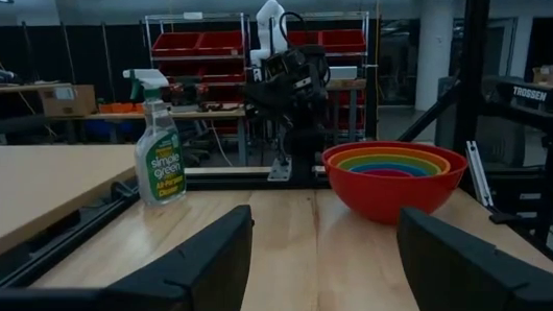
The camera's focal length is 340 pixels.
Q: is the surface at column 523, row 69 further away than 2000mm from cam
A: yes
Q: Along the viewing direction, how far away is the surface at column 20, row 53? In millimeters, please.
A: 3874mm
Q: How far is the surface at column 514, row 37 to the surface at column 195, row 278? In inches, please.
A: 234.8in
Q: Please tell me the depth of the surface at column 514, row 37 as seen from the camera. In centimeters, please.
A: 461.3cm
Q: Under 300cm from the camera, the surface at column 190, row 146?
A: no
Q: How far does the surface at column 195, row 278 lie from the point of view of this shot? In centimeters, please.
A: 6.2cm
